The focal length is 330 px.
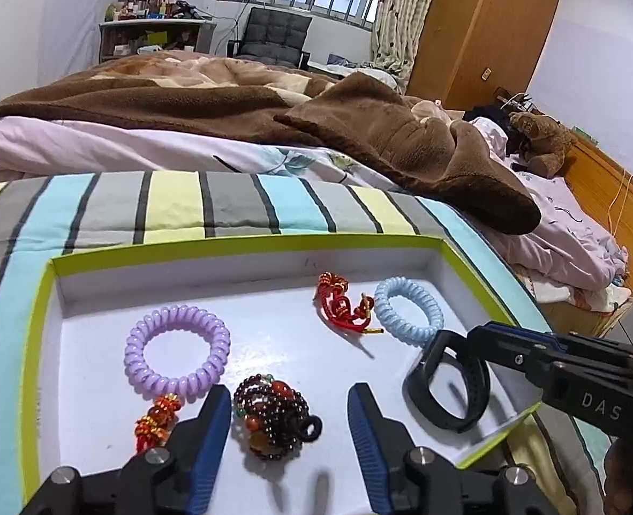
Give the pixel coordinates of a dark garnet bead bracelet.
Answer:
[273, 424]

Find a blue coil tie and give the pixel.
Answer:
[407, 311]

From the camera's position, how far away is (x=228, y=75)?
91.9cm

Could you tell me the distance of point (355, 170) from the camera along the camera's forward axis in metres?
0.520

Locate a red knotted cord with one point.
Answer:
[344, 306]

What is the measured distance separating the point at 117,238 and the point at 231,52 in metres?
2.201

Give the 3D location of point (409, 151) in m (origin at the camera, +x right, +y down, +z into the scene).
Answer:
(0.172, -0.198, 0.574)

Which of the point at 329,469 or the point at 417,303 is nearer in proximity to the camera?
the point at 329,469

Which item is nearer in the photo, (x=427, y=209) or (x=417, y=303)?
(x=417, y=303)

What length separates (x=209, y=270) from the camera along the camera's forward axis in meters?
0.183

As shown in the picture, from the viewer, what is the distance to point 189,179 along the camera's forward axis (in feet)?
0.896

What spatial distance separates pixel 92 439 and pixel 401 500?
125 millimetres

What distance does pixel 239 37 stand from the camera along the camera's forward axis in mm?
2016

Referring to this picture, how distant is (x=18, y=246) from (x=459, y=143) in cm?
64.7

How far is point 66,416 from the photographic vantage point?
10.3 cm

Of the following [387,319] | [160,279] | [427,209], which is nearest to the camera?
[160,279]

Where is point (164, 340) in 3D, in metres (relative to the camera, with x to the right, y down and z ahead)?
(-0.077, 0.040, 0.151)

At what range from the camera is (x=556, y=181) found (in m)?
1.178

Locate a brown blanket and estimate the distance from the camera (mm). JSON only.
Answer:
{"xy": [239, 110], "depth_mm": 622}

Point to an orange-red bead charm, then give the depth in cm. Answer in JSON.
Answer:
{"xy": [155, 418], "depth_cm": 10.4}

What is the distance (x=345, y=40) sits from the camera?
2.142m

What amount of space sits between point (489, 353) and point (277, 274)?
0.138 m

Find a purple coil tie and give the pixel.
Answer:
(176, 349)
